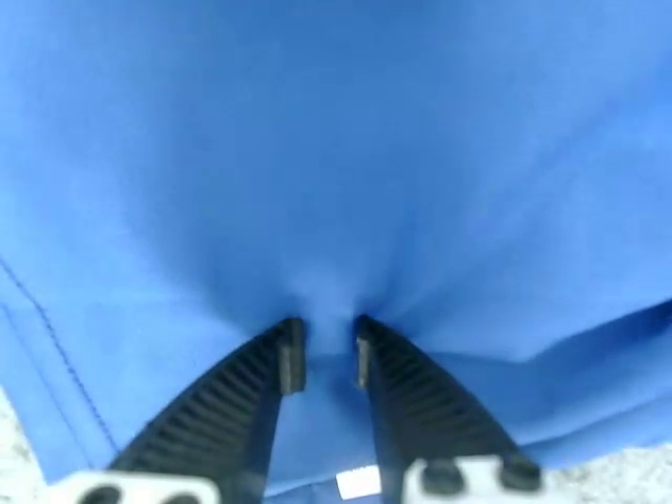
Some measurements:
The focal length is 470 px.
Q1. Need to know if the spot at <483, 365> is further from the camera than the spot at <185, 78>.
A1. Yes

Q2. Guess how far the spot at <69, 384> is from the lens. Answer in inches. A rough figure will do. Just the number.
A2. 5

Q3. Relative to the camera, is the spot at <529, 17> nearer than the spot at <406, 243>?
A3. Yes

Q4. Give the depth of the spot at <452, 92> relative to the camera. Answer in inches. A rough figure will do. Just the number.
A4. 4

